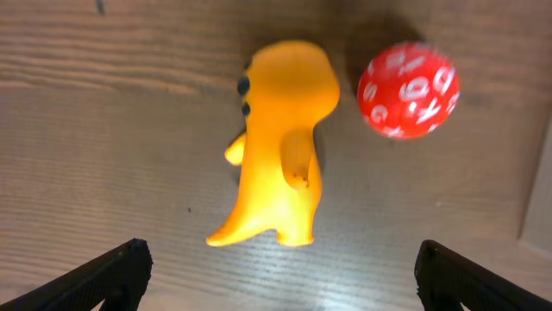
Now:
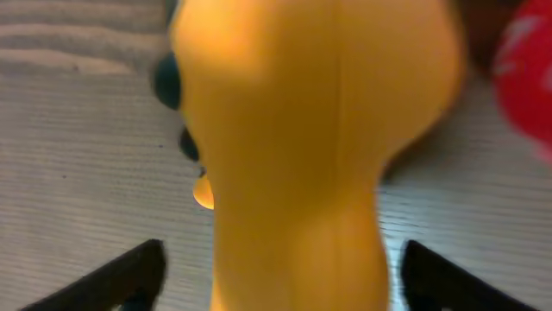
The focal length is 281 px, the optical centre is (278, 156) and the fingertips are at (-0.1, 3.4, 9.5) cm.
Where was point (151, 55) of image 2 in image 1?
[211, 86]
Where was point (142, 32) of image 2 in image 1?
[208, 75]
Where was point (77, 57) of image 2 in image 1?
[169, 84]
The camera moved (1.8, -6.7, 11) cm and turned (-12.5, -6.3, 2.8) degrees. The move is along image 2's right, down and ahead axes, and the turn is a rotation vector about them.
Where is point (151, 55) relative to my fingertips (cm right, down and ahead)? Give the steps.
Match in image 1: (211, 86)
Lens distortion: small
Without the rotation = (211, 86) rotated by (12.5, 6.3, -2.8) degrees = (234, 21)
Parallax in x = 234 - 151 = 83 px
Pixels from centre = 234 - 278 = -44 px
Depth = (focal length × move right - pixels from centre × move ahead) / parallax = (281 × 1.8 - (-44) × 11) / 83 = (505.8 - (-484)) / 83 = 989.8 / 83 = 11.9 cm
Right of the camera = (x - centre x) × depth / focal length = (151 - 278) × 11.9 / 281 = -5.4 cm
Down from the camera = (y - centre y) × depth / focal length = (55 - 156) × 11.9 / 281 = -4.3 cm
From the fingertips = (right, down, depth) - fingertips = (-5.4, -4.3, 11.9) - (-0.1, 3.4, 9.5) = (-5.3, -7.7, 2.4) cm
Between the fingers? no
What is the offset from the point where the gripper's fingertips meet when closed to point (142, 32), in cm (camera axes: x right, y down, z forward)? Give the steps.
Match in image 1: (208, 75)
Lens distortion: small
Without the rotation = (208, 75) rotated by (12.5, 6.3, -2.8) degrees = (230, 9)
Parallax in x = 230 - 142 = 88 px
Pixels from centre = 230 - 278 = -48 px
Depth = (focal length × move right - pixels from centre × move ahead) / parallax = (281 × 1.8 - (-48) × 11) / 88 = (505.8 - (-528)) / 88 = 1033.8 / 88 = 11.7 cm
Right of the camera = (x - centre x) × depth / focal length = (142 - 278) × 11.7 / 281 = -5.7 cm
Down from the camera = (y - centre y) × depth / focal length = (32 - 156) × 11.7 / 281 = -5.2 cm
From the fingertips = (right, down, depth) - fingertips = (-5.7, -5.2, 11.7) - (-0.1, 3.4, 9.5) = (-5.6, -8.6, 2.2) cm
Between the fingers? no
